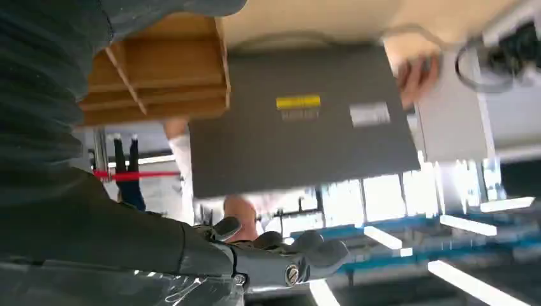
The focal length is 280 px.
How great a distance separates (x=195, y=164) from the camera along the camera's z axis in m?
0.413

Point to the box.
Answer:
[159,70]

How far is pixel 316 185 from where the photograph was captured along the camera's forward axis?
0.418m

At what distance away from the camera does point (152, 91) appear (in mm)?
301

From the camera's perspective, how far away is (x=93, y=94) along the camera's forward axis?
293 mm

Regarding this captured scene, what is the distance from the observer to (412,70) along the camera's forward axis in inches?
23.58

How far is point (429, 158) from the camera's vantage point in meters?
0.662

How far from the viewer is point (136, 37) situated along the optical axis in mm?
293

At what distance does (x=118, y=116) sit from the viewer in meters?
0.319
